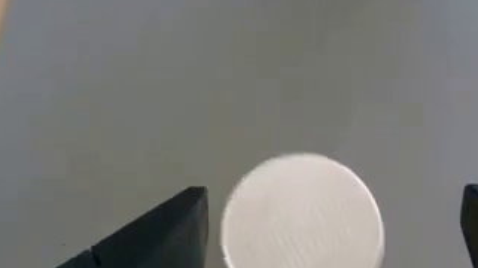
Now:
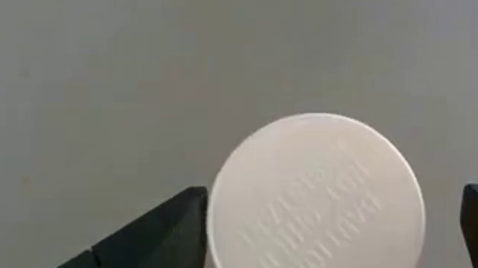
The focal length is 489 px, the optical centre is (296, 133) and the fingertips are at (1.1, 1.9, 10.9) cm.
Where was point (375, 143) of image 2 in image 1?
[353, 183]
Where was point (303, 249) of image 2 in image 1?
[290, 252]
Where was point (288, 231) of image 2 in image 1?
[280, 238]
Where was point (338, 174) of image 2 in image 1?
[324, 201]
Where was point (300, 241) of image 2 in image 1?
[288, 246]
